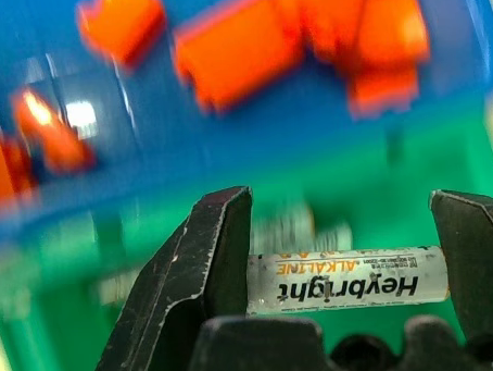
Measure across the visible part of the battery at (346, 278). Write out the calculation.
Actual span: about 1.3 cm
Opposite edges: (346, 251), (348, 307)
Apparent span = sqrt((348 - 346)^2 + (307 - 251)^2) = 56 px
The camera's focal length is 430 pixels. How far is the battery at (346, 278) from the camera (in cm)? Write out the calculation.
Distance from the camera = focal length * actual span / apparent span = 430 * 1.3 / 56 = 10.0 cm
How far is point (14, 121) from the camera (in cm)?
17.1
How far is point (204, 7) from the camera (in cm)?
18.9
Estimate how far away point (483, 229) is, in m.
0.08
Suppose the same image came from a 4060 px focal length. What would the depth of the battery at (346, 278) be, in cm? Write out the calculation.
Distance from the camera = focal length * actual span / apparent span = 4060 * 1.3 / 56 = 94.2 cm
